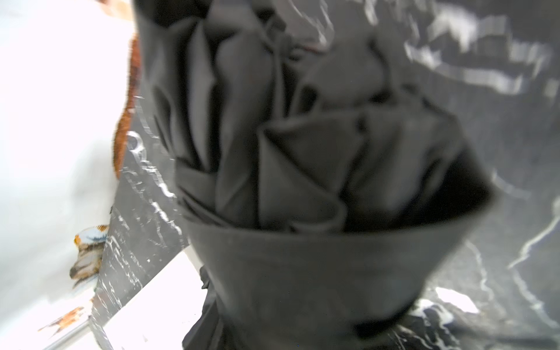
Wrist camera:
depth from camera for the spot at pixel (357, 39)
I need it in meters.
Roughly 0.100 m from the viewpoint.
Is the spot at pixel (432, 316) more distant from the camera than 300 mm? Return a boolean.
False
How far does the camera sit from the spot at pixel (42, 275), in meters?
Somewhere near 0.352 m.
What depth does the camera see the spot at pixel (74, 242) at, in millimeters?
Roughly 348 mm.
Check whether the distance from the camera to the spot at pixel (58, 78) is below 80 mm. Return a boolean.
False
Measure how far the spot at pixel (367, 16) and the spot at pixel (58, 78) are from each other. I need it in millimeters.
That's roughly 253 mm.
